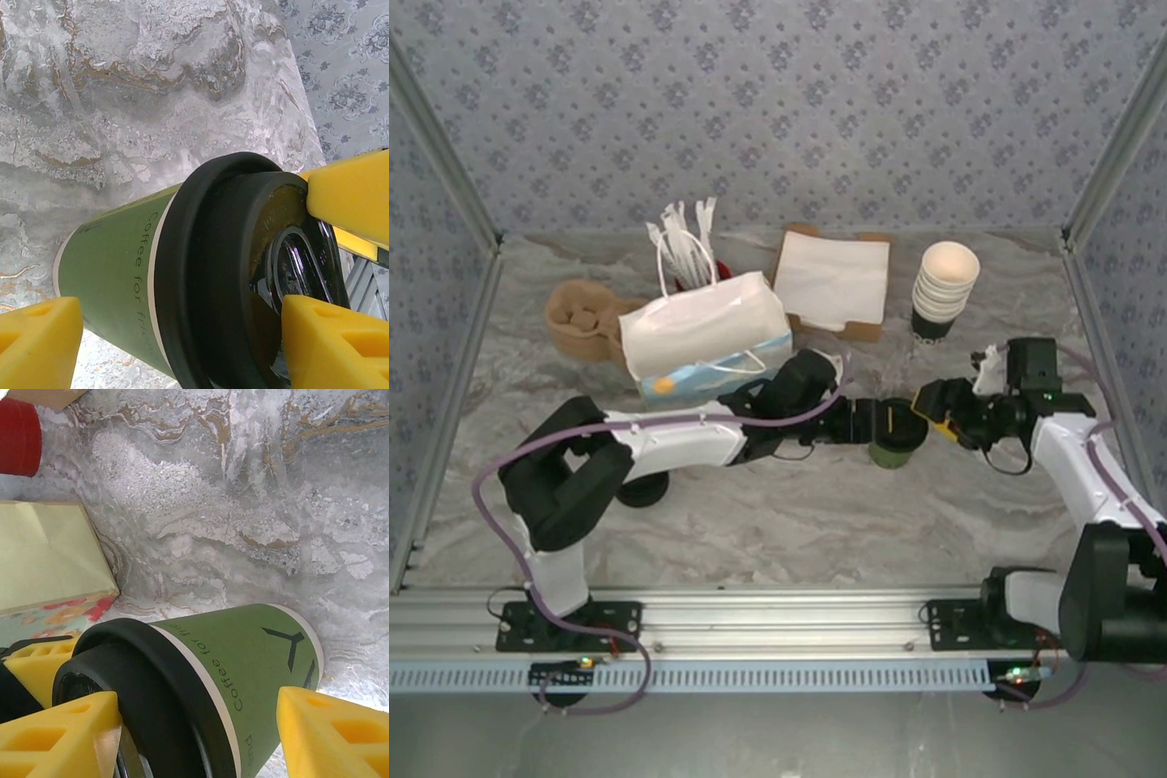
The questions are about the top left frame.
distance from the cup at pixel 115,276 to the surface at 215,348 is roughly 4 cm
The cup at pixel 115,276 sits 11 cm from the camera.
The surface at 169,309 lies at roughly 8 cm from the camera.
